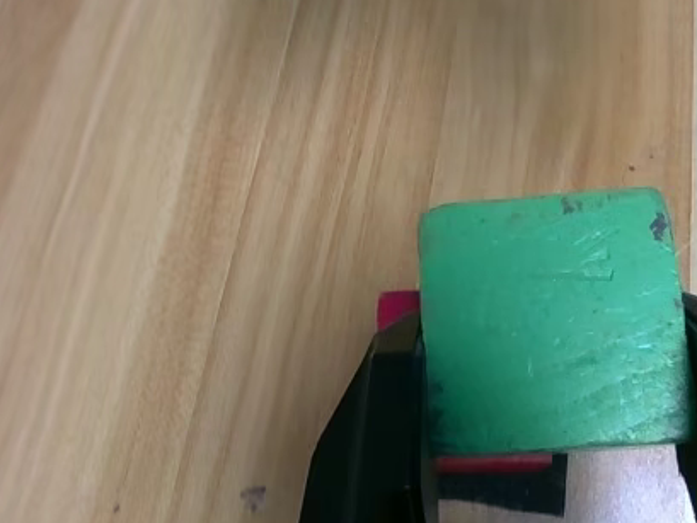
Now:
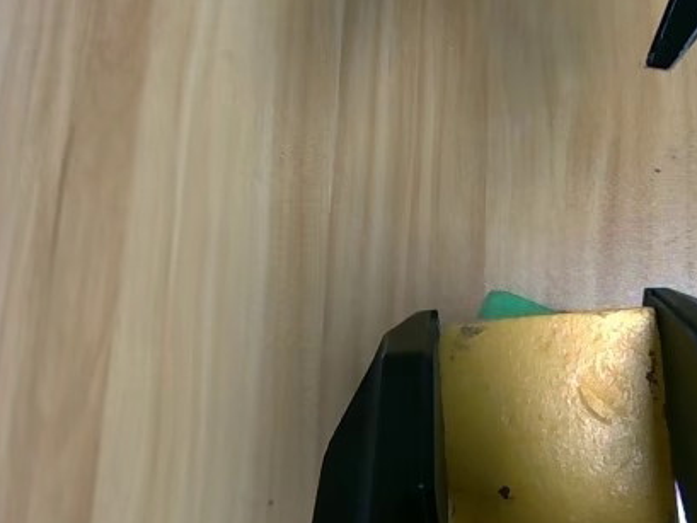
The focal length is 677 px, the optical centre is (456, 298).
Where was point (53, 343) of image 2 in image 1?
out of view
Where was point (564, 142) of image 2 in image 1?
[530, 128]
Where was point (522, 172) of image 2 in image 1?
[478, 155]
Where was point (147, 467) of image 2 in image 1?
out of view
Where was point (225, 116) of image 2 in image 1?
[156, 64]
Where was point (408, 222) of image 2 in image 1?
[340, 195]
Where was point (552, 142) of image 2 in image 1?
[516, 126]
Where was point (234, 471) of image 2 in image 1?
[81, 463]
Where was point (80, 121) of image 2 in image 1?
out of view
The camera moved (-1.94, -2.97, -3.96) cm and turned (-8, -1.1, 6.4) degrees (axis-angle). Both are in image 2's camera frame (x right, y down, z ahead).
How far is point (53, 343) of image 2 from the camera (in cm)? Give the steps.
In image 1: out of view, so can't triangulate
Depth by eye ≈ 24.8 cm
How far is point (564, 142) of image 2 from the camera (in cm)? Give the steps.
In image 1: (530, 128)
Lens distortion: small
With the camera's turn undone = (530, 128) rotated by (8, 1.1, -6.4) degrees = (521, 14)
Parallax in y = 14 − 142 = -128 px
Pixels from centre = 14 − 298 = -284 px
Depth = (focal length × move down − pixels from centre × move ahead) ÷ parallax = (677 × (-2.97) − (-284) × (-3.96)) ÷ (-128) = (-2010.69 − 1124.64) ÷ (-128) = -3135.33 ÷ (-128) = 24.5 cm
